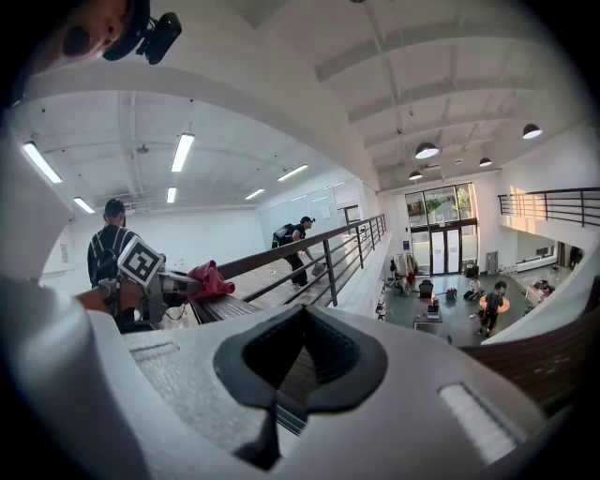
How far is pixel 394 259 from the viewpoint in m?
6.230

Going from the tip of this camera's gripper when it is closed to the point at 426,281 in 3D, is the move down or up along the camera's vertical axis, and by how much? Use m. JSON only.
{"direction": "down", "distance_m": 1.492}

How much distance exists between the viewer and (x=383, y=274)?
668.8 cm

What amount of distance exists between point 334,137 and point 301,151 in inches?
98.73

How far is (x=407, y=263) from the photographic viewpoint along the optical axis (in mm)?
5770

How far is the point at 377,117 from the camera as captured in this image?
279.7 cm

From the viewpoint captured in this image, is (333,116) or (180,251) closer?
(333,116)

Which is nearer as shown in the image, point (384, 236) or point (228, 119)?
point (228, 119)

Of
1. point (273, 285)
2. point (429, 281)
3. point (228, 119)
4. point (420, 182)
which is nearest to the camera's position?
point (273, 285)

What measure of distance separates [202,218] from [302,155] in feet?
14.952

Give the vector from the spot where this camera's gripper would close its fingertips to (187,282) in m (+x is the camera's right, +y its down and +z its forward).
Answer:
(-0.231, 0.042, 0.126)

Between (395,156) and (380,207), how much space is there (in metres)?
2.496

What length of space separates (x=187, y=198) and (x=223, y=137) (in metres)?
3.153

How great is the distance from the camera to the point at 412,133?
3052mm

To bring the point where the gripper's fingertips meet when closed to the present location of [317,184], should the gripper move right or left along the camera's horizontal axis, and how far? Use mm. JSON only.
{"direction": "right", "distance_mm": 457}

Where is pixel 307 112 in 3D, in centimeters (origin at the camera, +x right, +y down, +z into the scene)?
(3.5, -149.0, 137.7)

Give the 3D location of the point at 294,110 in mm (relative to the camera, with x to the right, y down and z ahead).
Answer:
(-103, -1277, 1152)

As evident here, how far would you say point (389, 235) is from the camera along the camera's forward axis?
550.7cm

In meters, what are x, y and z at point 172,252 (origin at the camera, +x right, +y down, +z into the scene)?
(-4.856, 0.608, 4.076)

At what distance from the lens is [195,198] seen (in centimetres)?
460.1

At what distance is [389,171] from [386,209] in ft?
6.075

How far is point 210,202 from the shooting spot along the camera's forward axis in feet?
16.715

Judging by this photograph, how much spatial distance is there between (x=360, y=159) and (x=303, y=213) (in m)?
2.782

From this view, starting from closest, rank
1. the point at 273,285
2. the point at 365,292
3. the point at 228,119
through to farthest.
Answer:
the point at 273,285, the point at 365,292, the point at 228,119

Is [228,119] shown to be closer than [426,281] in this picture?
Yes

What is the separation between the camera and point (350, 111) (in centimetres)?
267.9

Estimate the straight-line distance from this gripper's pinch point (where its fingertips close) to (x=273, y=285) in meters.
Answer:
0.855
